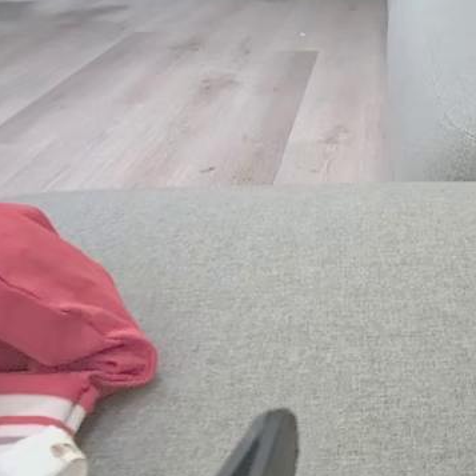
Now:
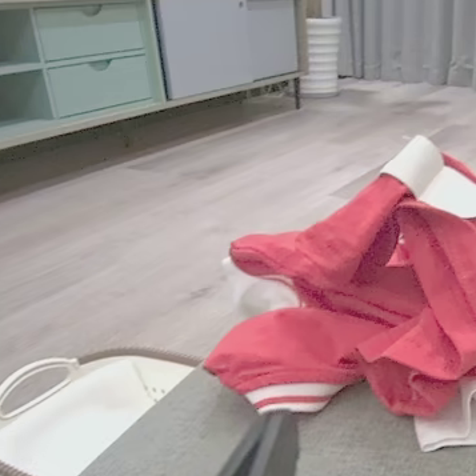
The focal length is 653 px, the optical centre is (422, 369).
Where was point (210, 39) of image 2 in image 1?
out of view
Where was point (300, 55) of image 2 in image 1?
out of view
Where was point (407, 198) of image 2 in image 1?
out of view
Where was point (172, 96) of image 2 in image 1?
out of view
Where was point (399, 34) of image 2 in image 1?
out of view
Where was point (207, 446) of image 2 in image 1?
out of view
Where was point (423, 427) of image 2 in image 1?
out of view
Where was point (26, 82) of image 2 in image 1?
out of view
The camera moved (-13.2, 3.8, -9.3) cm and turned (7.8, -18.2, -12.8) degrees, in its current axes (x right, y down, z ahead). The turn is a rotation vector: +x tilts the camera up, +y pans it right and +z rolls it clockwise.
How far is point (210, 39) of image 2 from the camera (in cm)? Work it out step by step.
Same point in image 1: out of view, so can't triangulate
Estimated depth ≈ 238.4 cm
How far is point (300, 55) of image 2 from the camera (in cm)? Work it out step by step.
Same point in image 1: out of view, so can't triangulate
Estimated depth ≈ 302.8 cm
